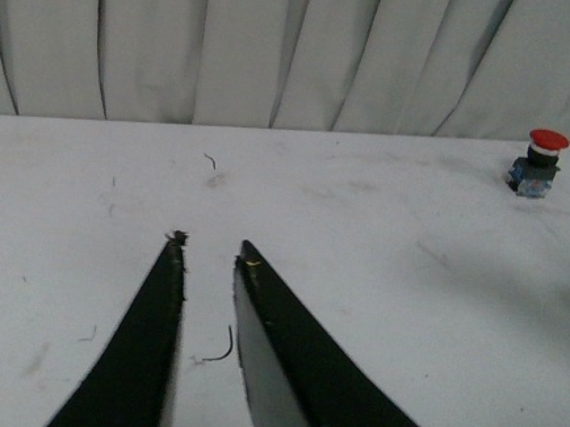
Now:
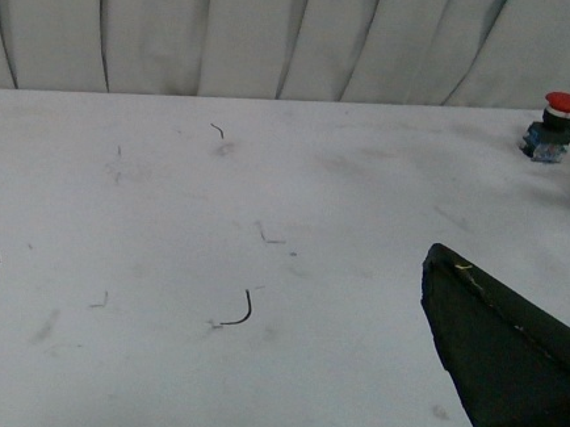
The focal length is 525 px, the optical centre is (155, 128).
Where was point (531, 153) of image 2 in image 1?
[516, 187]
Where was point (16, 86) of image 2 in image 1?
[16, 112]
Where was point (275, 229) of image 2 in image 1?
hidden
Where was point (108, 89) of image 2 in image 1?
[105, 117]
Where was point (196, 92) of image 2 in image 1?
[191, 120]
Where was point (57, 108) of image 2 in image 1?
[55, 135]
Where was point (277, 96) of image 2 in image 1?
[270, 125]
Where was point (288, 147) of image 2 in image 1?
[278, 179]
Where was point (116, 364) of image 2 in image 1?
hidden
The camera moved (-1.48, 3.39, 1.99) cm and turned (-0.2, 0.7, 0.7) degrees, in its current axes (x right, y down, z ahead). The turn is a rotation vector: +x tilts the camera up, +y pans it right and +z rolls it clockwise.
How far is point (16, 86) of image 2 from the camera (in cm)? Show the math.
Match in image 1: (16, 112)
Lens distortion: small
With the camera's turn undone = (16, 112) rotated by (0.2, -0.7, -0.7) degrees = (9, 112)
Shift in y = 112 - 86 = 26 px
Pixels from centre = 112 - 128 = -16 px
Depth = (focal length * move down - pixels from centre * move ahead) / shift = (525 * 3.39 - (-16) * 1.99) / 26 = (1779.75 - (-31.84)) / 26 = 1811.59 / 26 = 69.7 cm
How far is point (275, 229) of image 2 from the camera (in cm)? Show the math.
Match in image 1: hidden, so can't triangulate
Depth ~ 49.0 cm
